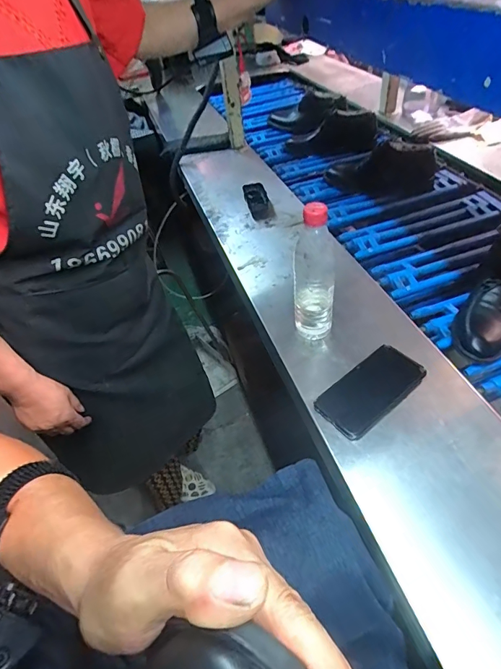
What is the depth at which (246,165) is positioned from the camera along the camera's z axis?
49.02 inches

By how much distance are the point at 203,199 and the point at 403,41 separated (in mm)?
691

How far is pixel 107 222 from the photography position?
567 mm

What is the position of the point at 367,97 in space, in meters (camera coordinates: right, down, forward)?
(0.492, -0.995, 1.679)

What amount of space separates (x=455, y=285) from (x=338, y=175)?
1.721 ft

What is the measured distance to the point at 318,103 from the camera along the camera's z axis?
52.71 inches

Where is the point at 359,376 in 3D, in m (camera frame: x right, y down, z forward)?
(0.163, 0.063, 0.601)

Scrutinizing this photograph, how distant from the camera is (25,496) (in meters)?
0.259

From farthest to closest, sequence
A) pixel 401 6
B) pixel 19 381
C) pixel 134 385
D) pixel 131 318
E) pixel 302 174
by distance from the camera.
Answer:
pixel 302 174, pixel 134 385, pixel 131 318, pixel 19 381, pixel 401 6

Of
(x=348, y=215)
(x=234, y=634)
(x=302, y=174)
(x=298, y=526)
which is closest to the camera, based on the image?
(x=234, y=634)

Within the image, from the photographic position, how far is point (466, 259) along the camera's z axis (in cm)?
82.9

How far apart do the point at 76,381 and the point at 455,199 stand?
38.34 inches

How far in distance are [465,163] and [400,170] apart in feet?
0.763

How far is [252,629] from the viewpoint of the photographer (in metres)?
0.140

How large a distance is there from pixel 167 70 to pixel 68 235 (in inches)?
76.40

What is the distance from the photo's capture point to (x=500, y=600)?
396 millimetres

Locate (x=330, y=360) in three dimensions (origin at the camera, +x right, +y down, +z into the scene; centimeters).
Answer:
(13.0, 4.1, 64.7)

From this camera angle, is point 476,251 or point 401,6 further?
point 476,251

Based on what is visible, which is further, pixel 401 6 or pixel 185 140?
pixel 185 140

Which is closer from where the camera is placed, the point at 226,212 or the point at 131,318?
the point at 131,318

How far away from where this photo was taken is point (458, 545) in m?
0.436

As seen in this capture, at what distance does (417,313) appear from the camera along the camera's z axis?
0.747 m

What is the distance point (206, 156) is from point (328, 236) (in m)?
0.911
